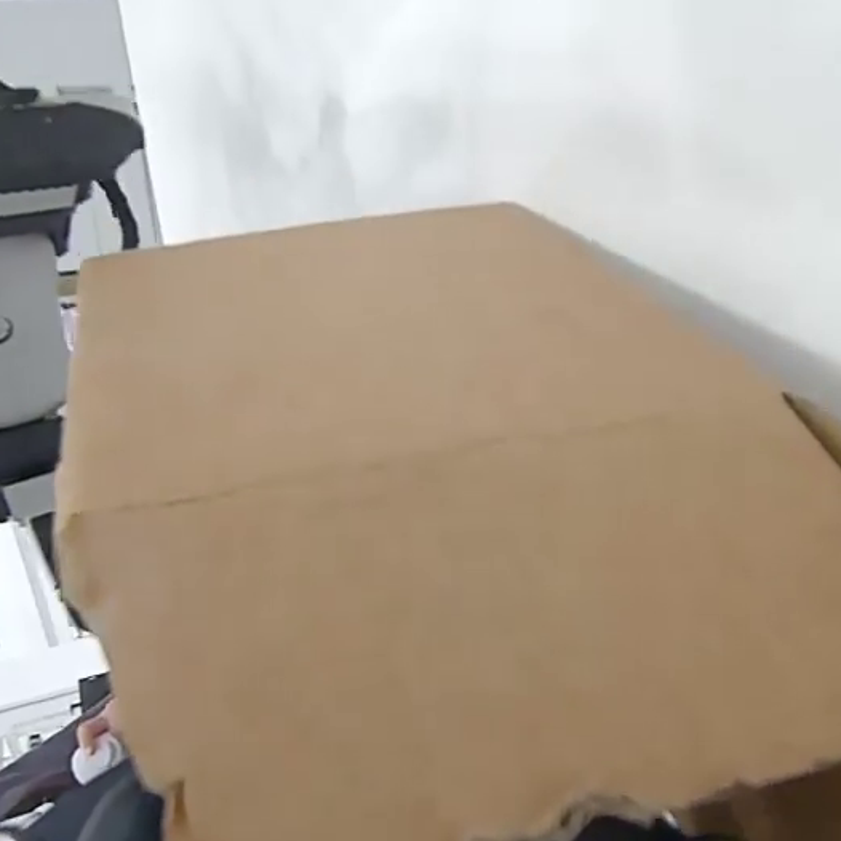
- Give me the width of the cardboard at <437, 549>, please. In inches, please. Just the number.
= 2.9
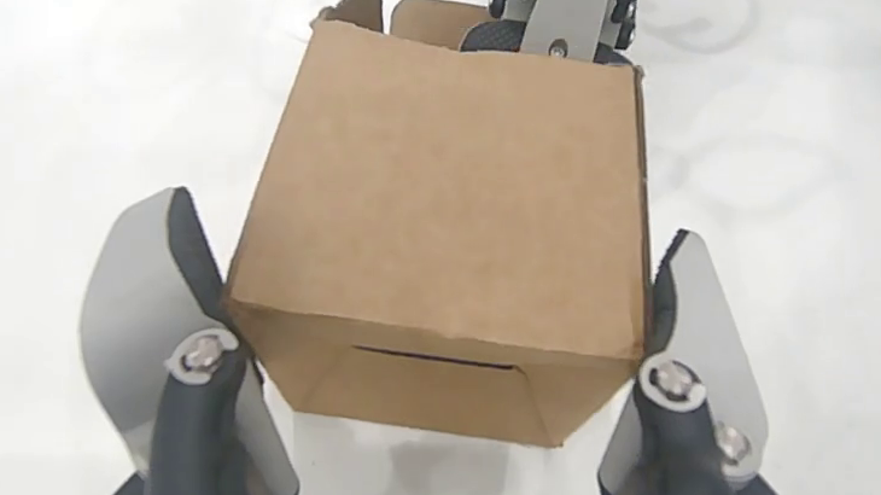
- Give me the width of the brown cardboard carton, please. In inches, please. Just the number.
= 3.1
